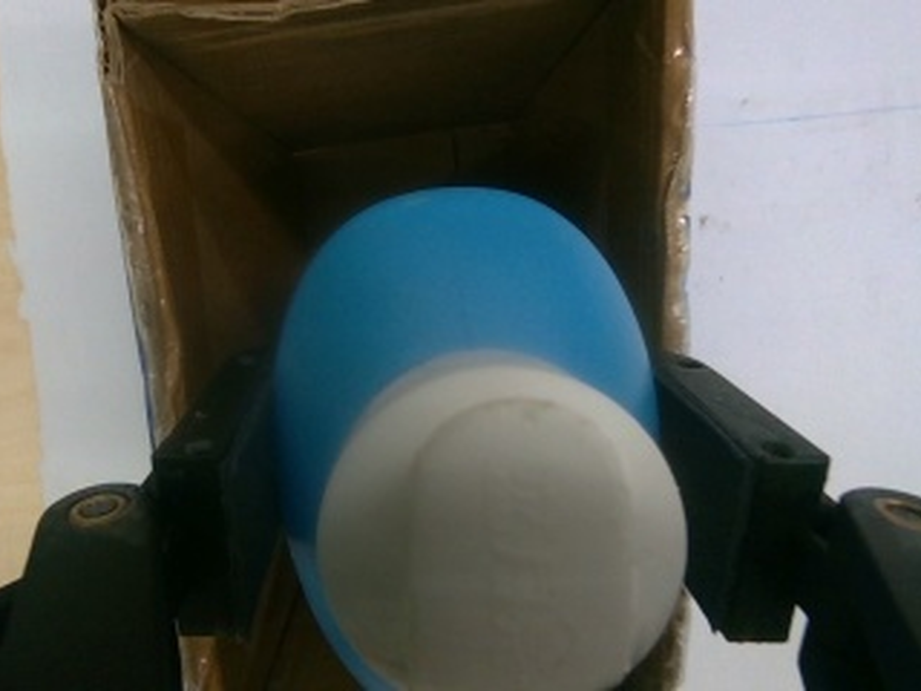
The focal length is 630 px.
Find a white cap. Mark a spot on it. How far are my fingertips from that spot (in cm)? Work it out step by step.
Where the fingertips would meet: pixel (450, 387), depth ≈ 11.4 cm
White cap: pixel (502, 531), depth ≈ 6.0 cm
Forward = object depth − fingertip depth = 6.0 − 11.4 = -5.4 cm
Right of the fingertips ≈ 0.1 cm
Down from the fingertips ≈ 1.0 cm
Total distance = √(forward² + right² + down²) = √((-5.4)² + 0.1² + 1.0²) = 5.5 cm
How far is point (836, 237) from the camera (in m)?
0.284
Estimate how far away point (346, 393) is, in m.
0.079
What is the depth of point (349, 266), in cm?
8.8
